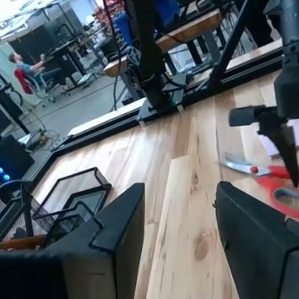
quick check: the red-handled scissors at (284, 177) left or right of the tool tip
I'm going with right.
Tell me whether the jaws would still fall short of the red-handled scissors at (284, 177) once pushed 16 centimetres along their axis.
yes
